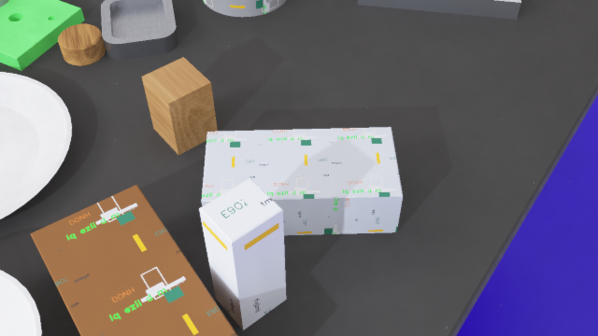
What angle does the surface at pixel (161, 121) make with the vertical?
Roughly 0°
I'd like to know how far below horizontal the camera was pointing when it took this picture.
Roughly 48°
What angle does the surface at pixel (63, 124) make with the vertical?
Roughly 59°
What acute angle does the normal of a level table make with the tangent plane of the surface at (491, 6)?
Roughly 0°
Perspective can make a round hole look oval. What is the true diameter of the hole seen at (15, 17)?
Roughly 1.4 cm
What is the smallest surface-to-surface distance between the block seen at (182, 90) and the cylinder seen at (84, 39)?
Roughly 11.0 cm
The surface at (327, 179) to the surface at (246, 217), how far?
Roughly 10.9 cm
